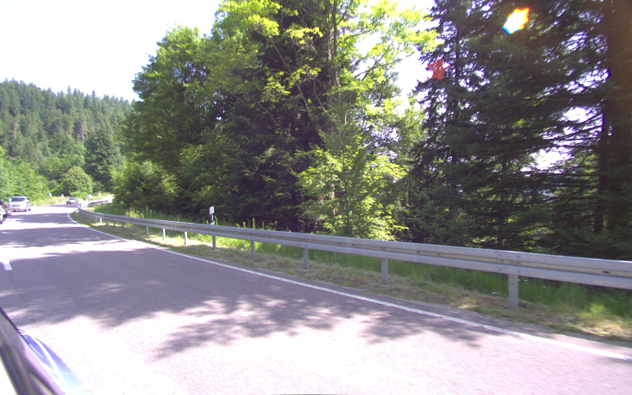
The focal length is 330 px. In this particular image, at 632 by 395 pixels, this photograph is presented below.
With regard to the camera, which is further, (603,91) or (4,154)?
(4,154)

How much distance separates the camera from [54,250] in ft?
34.0

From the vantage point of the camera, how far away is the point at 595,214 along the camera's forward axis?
373 inches

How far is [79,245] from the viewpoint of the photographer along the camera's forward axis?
1181cm

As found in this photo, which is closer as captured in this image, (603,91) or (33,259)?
(603,91)

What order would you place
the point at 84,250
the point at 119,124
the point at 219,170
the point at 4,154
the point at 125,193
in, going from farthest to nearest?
the point at 4,154, the point at 125,193, the point at 119,124, the point at 219,170, the point at 84,250

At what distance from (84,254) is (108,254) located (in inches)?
25.0

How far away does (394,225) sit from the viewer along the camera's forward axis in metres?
16.0

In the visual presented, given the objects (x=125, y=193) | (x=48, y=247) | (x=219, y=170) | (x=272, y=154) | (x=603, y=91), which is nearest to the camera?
(x=603, y=91)

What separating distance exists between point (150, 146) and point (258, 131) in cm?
2249

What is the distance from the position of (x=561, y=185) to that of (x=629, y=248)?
167 inches

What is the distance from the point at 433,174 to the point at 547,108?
23856 mm

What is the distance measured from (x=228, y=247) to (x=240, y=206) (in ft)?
14.9

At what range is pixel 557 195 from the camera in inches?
350

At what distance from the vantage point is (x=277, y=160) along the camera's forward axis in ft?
52.4

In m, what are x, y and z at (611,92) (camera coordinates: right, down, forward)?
(5.55, -1.86, 6.07)

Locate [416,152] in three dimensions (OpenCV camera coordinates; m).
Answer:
(9.83, -3.99, 30.50)

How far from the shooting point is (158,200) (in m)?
38.8

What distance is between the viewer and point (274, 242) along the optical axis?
7766mm

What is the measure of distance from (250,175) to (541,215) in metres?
11.6

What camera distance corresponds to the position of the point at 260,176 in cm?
1597

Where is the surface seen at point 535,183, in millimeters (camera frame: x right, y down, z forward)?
(5785, -329, 8478)
